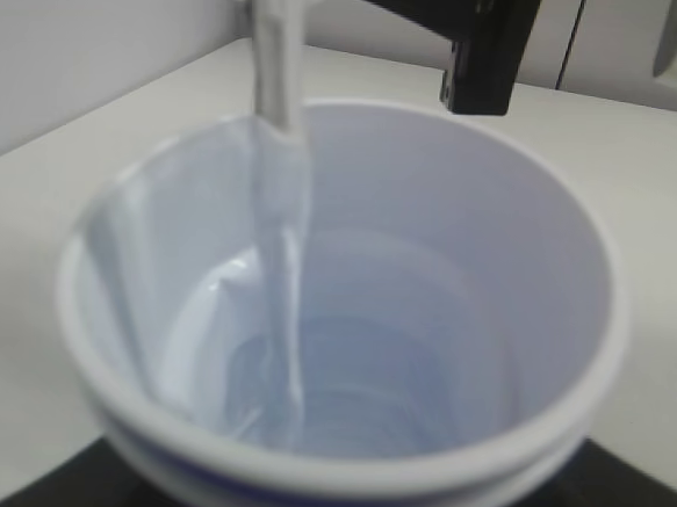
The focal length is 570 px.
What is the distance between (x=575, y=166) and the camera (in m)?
0.463

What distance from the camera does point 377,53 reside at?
65.1 cm

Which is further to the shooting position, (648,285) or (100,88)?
(100,88)

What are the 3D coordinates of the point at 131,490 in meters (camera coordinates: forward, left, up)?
(0.069, 0.025, -0.028)

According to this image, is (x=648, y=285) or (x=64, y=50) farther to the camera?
(x=64, y=50)

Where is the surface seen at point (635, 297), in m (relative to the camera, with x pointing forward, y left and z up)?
(0.333, -0.169, -0.025)

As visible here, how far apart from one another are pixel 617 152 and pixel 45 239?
17.32 inches

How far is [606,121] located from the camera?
0.542m

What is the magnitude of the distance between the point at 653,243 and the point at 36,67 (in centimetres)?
44.9

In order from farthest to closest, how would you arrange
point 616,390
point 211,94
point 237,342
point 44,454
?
1. point 211,94
2. point 616,390
3. point 44,454
4. point 237,342

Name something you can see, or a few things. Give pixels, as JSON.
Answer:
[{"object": "stream", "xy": [276, 152]}]

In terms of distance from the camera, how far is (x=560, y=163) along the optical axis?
0.465 metres

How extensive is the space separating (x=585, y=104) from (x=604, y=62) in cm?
6.0

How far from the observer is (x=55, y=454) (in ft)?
0.729

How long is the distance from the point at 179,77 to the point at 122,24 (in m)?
0.077

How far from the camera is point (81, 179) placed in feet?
1.279

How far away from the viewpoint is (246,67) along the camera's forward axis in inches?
23.30

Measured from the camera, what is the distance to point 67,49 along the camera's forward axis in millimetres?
440
